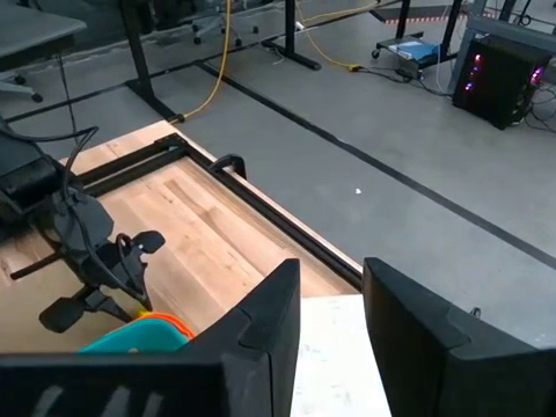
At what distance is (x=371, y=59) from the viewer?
3.741m

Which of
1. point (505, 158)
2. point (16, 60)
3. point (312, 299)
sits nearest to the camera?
point (312, 299)

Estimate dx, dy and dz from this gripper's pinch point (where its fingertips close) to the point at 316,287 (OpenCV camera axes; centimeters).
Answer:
(5.0, 11.7, 53.4)

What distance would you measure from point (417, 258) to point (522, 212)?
0.791m

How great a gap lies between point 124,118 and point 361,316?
9.161 ft

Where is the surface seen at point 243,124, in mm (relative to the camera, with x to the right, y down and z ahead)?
(-252, -636, 2879)

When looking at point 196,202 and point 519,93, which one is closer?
point 196,202

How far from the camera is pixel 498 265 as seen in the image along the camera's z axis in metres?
1.846

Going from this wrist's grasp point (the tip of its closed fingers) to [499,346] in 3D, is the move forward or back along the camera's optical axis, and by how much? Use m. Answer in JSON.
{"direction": "back", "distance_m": 0.051}

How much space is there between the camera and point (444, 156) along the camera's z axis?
253.6 cm

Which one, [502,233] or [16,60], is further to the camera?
[502,233]

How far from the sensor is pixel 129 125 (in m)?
2.822

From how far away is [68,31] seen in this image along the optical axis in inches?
47.58

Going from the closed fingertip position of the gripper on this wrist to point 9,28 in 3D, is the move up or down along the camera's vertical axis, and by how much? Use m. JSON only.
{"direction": "up", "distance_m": 0.575}

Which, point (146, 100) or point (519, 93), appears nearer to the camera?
point (519, 93)

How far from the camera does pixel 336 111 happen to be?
117.93 inches

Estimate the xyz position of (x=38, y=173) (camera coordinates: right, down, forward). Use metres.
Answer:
(-0.306, -0.045, 0.500)

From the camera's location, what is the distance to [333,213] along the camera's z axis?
7.048 ft

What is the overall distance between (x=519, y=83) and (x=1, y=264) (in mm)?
3066

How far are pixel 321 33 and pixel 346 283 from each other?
4.287m

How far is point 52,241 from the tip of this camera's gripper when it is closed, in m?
0.498

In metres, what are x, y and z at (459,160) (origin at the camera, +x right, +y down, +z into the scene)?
(1.240, -0.328, 2.500)

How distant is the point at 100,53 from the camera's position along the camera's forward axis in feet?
12.388

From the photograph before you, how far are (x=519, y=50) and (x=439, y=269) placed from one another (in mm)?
1876

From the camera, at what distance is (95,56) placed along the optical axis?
3.772 meters

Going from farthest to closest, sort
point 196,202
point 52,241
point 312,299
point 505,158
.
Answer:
point 505,158
point 196,202
point 312,299
point 52,241

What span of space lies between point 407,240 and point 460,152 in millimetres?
1002
